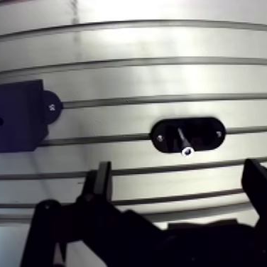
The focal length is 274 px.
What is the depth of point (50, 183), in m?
0.38
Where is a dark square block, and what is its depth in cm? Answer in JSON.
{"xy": [7, 116], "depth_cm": 27.9}
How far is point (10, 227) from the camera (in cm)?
38.8
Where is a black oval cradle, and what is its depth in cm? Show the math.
Pixel: (207, 134)
Endpoints: (148, 136), (225, 136)
Span in pixels = 225 - 148 = 77 px
True span ≈ 10.5 cm
Distance from the camera = focal length × true span / span in pixels = 274 × 10.5 / 77 = 37.4 cm
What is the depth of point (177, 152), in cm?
36.3
